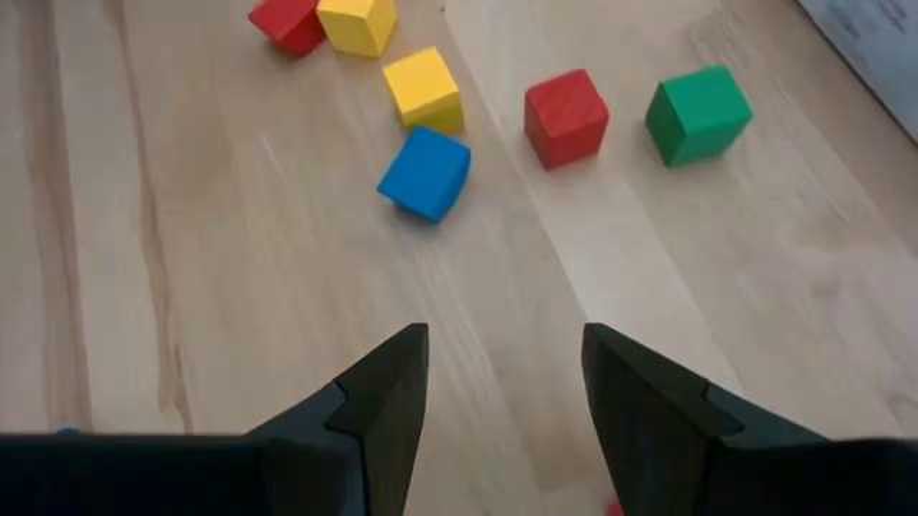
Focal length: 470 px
A tool is carried from the blue cube at pixel (x=425, y=171) straight over to the green cube at pixel (x=700, y=116). Does it head right or left in the picture?
Options: left | right
right
Could the gripper sweep through the whole right half of the photo and hit the green cube at pixel (x=700, y=116)?
Options: no | yes
yes
From the camera's view, which side of the red cube at pixel (x=565, y=116) should you push, left or right, to slide it toward the yellow cube at pixel (x=423, y=88)?
Options: left | right
right
Suppose a detector swapped the horizontal pixel positions of the yellow cube at pixel (x=423, y=88) and the red cube at pixel (x=565, y=116), with x growing rightward. Would the x-value it gives the red cube at pixel (x=565, y=116) be too large or too small?
Options: too large | too small
too small
